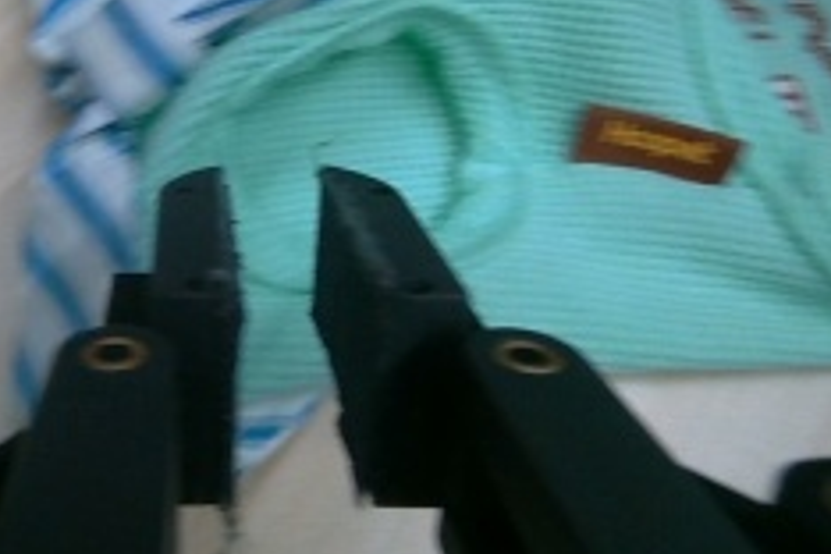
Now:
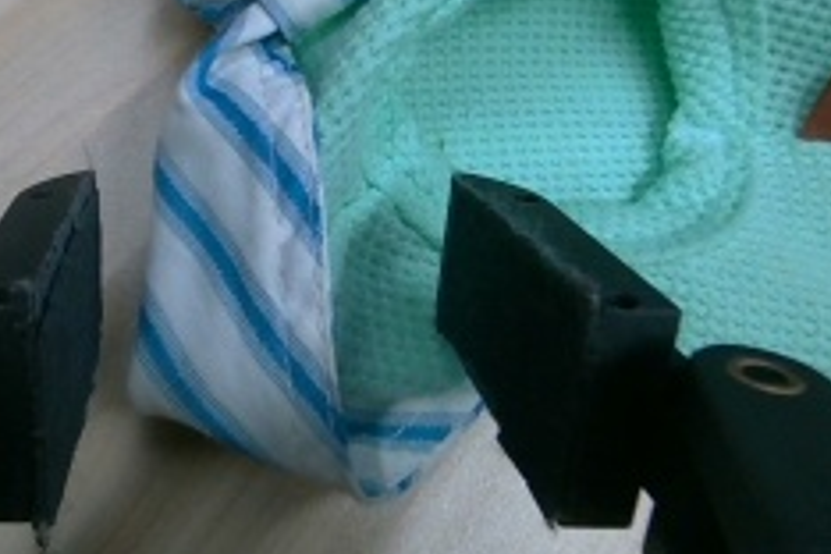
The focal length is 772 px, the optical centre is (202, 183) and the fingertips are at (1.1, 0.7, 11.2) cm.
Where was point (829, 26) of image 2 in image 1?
[575, 70]
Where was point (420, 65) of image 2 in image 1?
[237, 135]
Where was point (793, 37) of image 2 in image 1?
[550, 81]
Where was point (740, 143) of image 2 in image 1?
[519, 172]
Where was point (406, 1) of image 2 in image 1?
[206, 91]
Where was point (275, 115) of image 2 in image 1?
[105, 190]
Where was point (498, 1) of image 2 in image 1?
[302, 77]
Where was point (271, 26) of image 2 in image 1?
[111, 117]
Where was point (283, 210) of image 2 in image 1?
[107, 265]
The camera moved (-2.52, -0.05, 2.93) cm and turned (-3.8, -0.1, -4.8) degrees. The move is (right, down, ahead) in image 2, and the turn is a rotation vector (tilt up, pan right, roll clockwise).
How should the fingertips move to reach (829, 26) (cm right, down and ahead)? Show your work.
Match in image 1: (575, 70)
Lens distortion: small
Without the rotation = (575, 70) rotated by (3.8, 0.1, 4.8) degrees = (591, 49)
Parallax in x = 591 - 829 = -238 px
Pixels from centre = 591 - 202 = 389 px
Depth = (focal length * move right - pixels from centre * move ahead) / parallax = (772 * (-2.52) - 389 * 2.93) / (-238) = (-1945.44 - 1139.77) / (-238) = -3085.21 / (-238) = 13.0 cm
Right of the camera ≈ 10.7 cm
Down from the camera ≈ -2.7 cm
From the fingertips = (right, down, depth) - fingertips = (10.7, -2.7, 13.0) - (1.1, 0.7, 11.2) = (9.6, -3.4, 1.8) cm
Is that point where the fingertips would close? no
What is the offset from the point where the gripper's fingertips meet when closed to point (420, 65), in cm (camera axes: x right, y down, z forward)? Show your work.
Match in image 1: (237, 135)
Lens distortion: small
Without the rotation = (237, 135) rotated by (3.8, 0.1, 4.8) degrees = (245, 87)
Parallax in x = 245 - 420 = -175 px
Pixels from centre = 245 - 202 = 43 px
Depth = (focal length * move right - pixels from centre * move ahead) / parallax = (772 * (-2.52) - 43 * 2.93) / (-175) = (-1945.44 - 125.99) / (-175) = -2071.43 / (-175) = 11.8 cm
Right of the camera = (x - centre x) * depth / focal length = (420 - 202) * 11.8 / 772 = 3.3 cm
Down from the camera = (y - centre y) * depth / focal length = (65 - 183) * 11.8 / 772 = -1.8 cm
From the fingertips = (right, down, depth) - fingertips = (3.3, -1.8, 11.8) - (1.1, 0.7, 11.2) = (2.2, -2.5, 0.6) cm
Is that point where the fingertips would close? no
